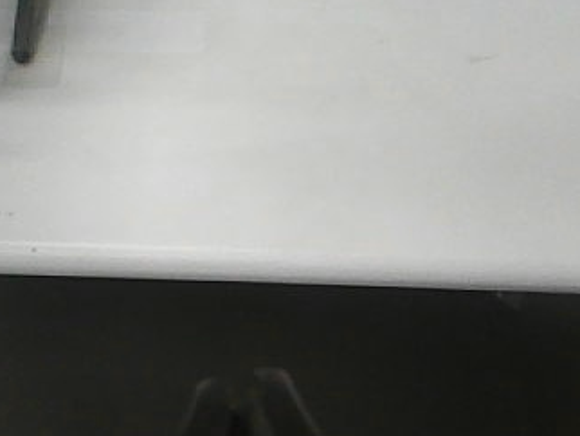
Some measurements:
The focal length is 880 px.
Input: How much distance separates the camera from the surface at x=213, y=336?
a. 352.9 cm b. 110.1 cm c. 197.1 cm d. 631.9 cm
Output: b. 110.1 cm
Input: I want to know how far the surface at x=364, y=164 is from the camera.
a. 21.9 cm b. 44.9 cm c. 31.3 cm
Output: b. 44.9 cm
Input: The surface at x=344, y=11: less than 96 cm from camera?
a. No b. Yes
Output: b. Yes
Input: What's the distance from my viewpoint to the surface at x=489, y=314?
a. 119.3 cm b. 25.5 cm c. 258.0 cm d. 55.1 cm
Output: a. 119.3 cm
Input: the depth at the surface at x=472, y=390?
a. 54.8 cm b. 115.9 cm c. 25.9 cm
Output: b. 115.9 cm
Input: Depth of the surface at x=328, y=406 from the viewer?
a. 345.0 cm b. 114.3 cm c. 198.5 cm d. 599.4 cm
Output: b. 114.3 cm
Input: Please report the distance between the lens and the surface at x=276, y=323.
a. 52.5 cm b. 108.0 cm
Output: b. 108.0 cm
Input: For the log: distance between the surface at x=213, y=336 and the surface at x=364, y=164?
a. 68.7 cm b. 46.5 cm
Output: a. 68.7 cm
